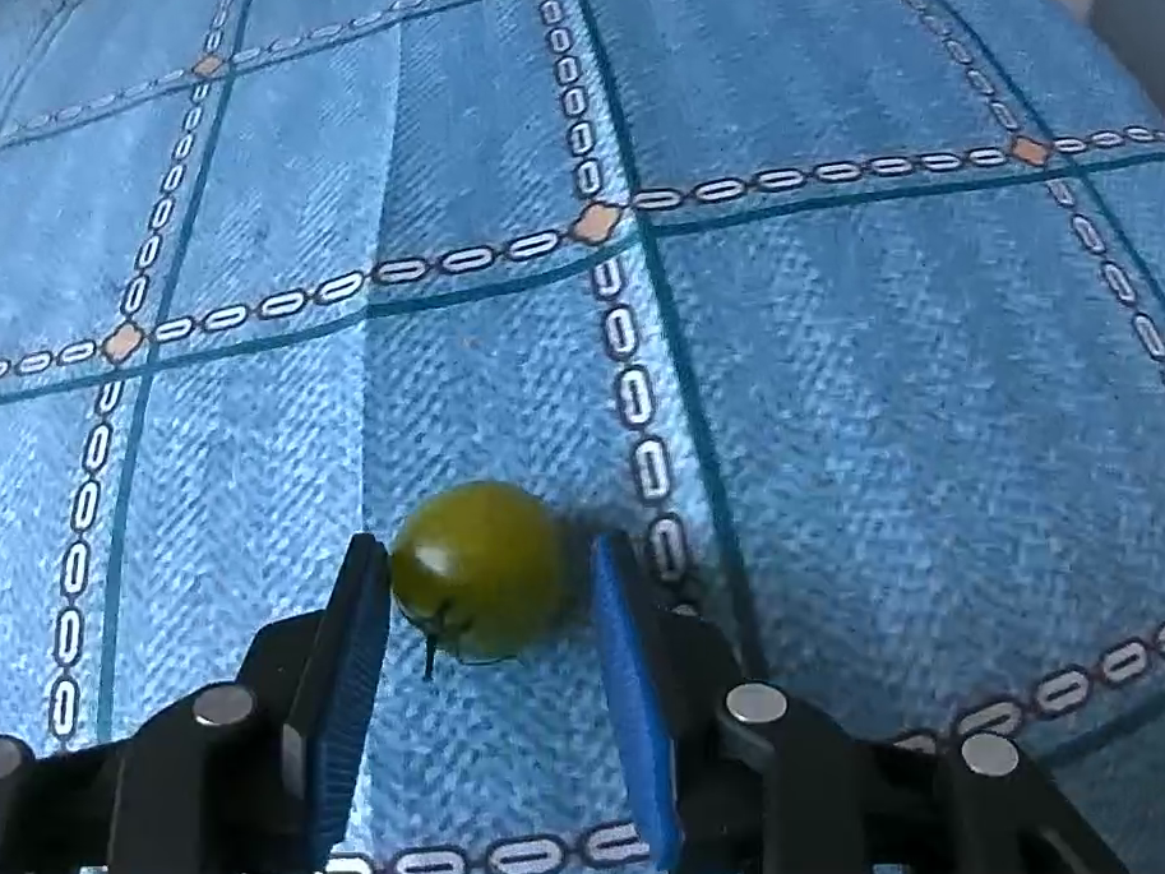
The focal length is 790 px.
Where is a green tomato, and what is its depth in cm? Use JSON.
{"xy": [479, 564], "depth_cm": 11.6}
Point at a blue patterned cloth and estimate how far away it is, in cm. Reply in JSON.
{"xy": [634, 161], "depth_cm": 19.2}
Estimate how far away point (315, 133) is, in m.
0.23
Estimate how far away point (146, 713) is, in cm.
13.5
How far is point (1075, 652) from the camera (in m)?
0.10
